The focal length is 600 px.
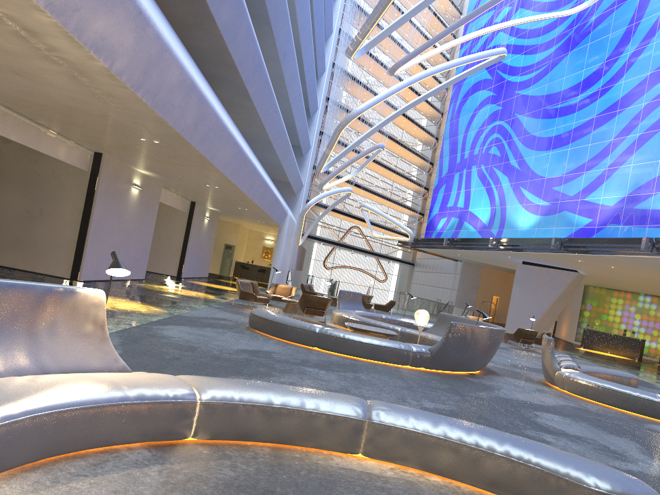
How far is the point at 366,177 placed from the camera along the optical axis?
51035 millimetres

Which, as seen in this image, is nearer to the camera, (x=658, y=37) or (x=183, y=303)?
(x=183, y=303)

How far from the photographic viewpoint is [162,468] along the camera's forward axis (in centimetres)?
384

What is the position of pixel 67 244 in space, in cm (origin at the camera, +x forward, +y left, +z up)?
(1589, 691, 7)

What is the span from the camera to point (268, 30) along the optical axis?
20.8 meters

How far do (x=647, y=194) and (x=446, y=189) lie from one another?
1726 cm

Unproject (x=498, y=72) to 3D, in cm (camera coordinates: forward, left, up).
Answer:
(3646, -1014, 1052)

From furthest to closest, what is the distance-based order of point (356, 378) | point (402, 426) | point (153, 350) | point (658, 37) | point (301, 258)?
point (301, 258) → point (658, 37) → point (356, 378) → point (153, 350) → point (402, 426)

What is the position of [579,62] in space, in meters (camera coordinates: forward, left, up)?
(29.13, -12.02, 8.90)

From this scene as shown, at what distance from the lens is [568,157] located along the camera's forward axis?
93.5 feet

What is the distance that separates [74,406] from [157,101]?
6.79 meters

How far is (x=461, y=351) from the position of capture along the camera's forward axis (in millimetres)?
11128

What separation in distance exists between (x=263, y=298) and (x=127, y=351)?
9.93 m

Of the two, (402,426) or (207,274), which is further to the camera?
(207,274)

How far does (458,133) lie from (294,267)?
49.8 feet

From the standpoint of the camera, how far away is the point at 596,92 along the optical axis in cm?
2751

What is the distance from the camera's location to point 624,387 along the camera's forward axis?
10592mm

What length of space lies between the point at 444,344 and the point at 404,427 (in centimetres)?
637

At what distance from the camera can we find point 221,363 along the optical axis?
7.85m

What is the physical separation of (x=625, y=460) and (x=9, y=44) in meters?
8.72

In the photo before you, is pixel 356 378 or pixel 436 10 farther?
pixel 436 10

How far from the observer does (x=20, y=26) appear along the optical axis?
21.8 feet

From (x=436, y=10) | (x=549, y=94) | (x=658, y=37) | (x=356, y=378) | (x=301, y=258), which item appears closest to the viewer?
(x=356, y=378)
